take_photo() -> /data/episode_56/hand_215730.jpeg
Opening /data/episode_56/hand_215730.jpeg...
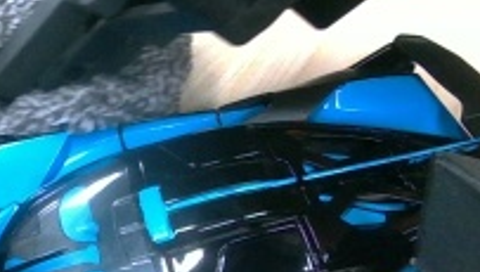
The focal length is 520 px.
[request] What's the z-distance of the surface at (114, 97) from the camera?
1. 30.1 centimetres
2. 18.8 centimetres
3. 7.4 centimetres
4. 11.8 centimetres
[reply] 4.
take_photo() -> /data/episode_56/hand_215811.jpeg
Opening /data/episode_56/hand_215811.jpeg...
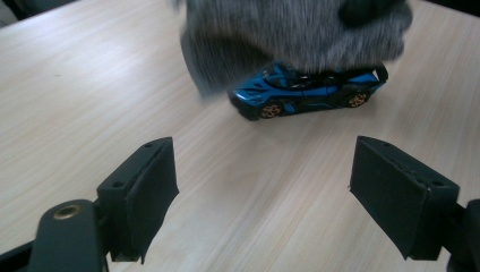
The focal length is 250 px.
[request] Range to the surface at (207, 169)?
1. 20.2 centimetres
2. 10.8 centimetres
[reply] 1.
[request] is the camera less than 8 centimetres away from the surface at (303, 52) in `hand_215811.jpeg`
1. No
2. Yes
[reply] 1.
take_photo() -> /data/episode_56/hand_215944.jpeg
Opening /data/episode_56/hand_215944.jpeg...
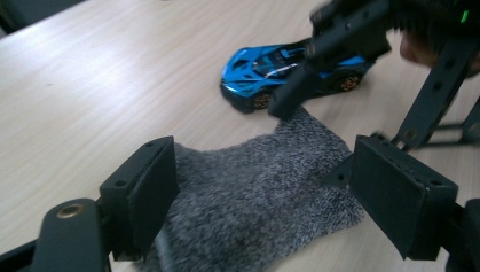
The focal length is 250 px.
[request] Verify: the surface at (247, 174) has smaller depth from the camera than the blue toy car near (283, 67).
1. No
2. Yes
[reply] 2.
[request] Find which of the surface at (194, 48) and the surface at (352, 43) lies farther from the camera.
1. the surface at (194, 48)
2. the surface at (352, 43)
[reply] 1.
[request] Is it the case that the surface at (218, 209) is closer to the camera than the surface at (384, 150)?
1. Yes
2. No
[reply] 2.
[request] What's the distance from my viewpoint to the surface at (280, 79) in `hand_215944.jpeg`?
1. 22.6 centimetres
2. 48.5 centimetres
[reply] 1.
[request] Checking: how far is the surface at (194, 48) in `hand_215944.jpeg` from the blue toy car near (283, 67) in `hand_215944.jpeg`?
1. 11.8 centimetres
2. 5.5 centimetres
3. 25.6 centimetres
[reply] 1.
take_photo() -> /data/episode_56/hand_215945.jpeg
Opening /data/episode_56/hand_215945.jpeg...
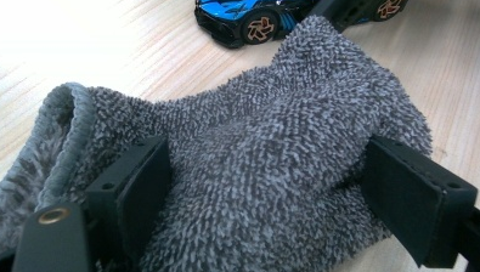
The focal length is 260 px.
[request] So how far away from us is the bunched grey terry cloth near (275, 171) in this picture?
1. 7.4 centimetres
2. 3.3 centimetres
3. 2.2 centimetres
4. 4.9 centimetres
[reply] 1.
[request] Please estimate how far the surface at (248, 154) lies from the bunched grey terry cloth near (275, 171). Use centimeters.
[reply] 0.9 centimetres
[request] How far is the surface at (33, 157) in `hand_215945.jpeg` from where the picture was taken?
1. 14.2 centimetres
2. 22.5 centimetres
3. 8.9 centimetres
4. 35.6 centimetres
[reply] 3.
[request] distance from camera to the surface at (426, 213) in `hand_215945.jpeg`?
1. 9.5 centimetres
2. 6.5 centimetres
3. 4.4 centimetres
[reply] 2.
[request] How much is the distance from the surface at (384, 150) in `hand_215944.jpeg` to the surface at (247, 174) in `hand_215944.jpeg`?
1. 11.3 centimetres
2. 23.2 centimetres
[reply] 1.
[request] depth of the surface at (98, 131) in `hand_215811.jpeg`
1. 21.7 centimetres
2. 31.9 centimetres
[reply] 1.
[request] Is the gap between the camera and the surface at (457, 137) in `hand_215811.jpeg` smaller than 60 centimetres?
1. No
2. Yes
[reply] 2.
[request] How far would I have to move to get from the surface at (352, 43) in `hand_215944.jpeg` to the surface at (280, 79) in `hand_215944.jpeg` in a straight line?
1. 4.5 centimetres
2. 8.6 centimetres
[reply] 2.
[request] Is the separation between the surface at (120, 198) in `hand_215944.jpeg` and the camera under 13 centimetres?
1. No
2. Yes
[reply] 2.
